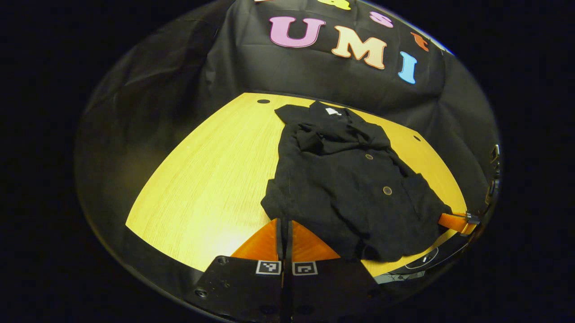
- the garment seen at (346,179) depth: 215 millimeters.
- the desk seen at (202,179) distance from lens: 202 millimeters.
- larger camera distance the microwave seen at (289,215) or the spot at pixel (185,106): No microwave in view.
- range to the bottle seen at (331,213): Not in the image.
